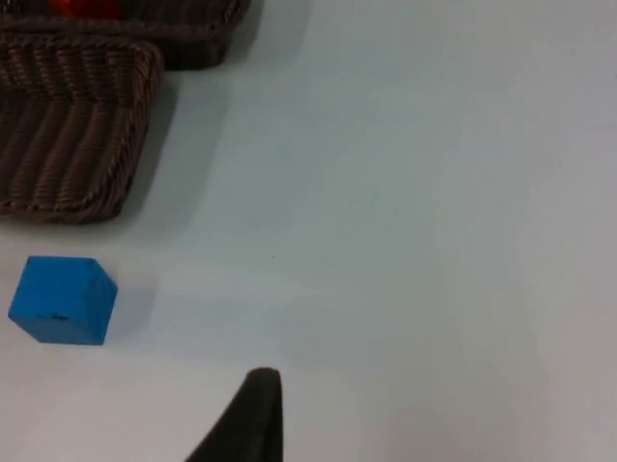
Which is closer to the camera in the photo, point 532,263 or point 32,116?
point 532,263

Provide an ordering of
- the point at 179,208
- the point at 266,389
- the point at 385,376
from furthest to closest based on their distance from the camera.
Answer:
the point at 179,208, the point at 385,376, the point at 266,389

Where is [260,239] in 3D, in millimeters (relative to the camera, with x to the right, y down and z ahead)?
(-38, -7, 479)

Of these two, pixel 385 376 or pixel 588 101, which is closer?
pixel 385 376

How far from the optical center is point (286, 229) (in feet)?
1.58

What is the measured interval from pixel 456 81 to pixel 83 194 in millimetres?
355

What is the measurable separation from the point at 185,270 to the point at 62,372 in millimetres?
115

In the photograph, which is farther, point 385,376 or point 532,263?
point 532,263

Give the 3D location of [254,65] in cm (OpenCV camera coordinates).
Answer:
(-5.3, -18.2, 59.0)

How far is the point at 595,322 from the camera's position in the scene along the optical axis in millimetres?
424

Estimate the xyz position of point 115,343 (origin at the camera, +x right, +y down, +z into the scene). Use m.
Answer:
(-0.143, 0.071, 0.439)

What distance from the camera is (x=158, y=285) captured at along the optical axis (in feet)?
1.52

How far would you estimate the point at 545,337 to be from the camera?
1.382ft

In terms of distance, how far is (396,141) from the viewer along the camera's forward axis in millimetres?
527

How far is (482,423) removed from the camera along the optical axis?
1.289 ft

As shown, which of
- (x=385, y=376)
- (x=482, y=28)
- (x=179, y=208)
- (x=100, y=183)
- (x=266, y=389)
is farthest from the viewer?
(x=482, y=28)

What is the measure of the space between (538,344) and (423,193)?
151 mm

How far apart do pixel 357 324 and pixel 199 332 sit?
0.12 metres

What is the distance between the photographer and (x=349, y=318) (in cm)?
43.8

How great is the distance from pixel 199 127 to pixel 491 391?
342mm

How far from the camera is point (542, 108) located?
53.7 centimetres

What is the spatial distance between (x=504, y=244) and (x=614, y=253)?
8.1 centimetres

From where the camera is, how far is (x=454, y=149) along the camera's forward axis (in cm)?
51.7
